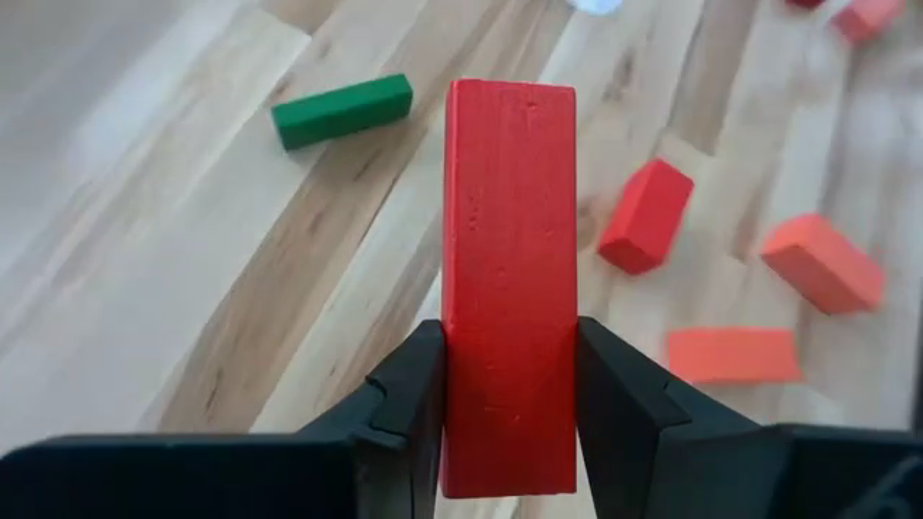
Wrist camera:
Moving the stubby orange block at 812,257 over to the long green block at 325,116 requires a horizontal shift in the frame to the left.
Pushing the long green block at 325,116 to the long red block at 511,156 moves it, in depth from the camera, closer
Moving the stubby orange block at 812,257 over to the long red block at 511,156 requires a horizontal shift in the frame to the left.
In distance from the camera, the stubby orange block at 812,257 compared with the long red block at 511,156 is farther.
